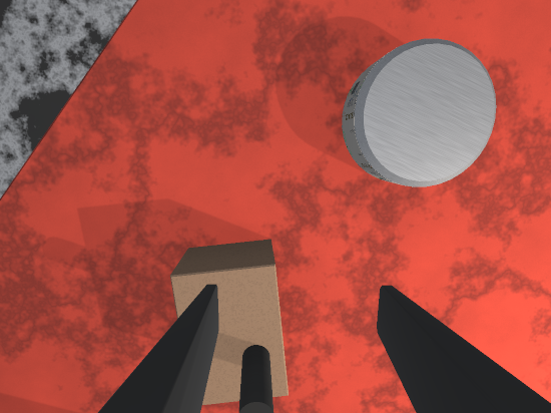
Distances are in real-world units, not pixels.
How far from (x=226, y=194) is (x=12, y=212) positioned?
15.1 centimetres

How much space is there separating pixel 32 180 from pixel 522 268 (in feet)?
1.194

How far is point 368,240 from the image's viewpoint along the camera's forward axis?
230 mm

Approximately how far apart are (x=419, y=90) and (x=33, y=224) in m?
0.267

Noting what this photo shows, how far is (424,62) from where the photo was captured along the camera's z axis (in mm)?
175

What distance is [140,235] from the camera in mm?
218

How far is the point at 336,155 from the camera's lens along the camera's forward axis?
0.216m

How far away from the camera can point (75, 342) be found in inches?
9.06

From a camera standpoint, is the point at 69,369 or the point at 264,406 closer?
the point at 264,406

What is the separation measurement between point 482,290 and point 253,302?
0.184 metres

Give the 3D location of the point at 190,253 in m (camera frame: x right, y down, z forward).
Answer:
(-0.059, 0.032, 0.209)

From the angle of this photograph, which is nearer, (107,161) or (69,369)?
(107,161)

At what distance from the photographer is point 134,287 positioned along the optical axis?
0.225m

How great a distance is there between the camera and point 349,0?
0.198 metres

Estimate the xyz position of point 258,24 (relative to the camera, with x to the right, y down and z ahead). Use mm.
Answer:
(-11, -118, 197)

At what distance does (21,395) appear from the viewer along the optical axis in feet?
0.773
